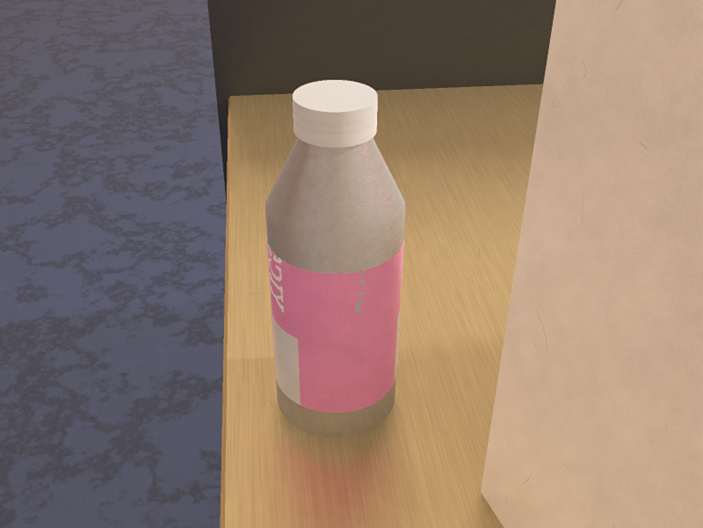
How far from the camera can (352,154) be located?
27.0 centimetres

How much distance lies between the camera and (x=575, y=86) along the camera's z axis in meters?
0.199

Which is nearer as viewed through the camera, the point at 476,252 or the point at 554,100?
the point at 554,100

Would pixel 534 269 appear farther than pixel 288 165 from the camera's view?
No

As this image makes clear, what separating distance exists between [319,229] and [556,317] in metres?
0.090

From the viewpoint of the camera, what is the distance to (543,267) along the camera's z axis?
0.230 metres

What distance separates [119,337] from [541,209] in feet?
4.142

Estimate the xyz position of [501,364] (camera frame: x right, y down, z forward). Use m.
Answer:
(0.052, 0.035, 0.268)

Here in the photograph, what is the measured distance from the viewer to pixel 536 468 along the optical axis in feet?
0.849

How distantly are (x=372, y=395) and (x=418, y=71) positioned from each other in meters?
0.402

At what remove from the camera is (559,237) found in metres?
0.219

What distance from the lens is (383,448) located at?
1.063ft

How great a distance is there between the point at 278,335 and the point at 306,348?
0.055 feet

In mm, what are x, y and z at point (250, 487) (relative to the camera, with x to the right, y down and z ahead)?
(-40, 89, 306)

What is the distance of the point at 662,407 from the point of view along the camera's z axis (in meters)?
0.191

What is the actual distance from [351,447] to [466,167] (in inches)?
10.74

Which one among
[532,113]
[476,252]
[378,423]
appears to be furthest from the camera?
[532,113]

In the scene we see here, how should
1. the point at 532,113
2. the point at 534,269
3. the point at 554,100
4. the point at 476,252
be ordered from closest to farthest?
the point at 554,100, the point at 534,269, the point at 476,252, the point at 532,113

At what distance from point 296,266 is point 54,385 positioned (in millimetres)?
1121

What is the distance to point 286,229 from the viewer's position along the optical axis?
0.279 metres

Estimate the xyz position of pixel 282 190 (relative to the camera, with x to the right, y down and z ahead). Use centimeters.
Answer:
(-2.5, -2.7, 28.1)

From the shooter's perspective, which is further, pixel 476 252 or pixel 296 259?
pixel 476 252

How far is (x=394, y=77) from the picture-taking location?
0.656m
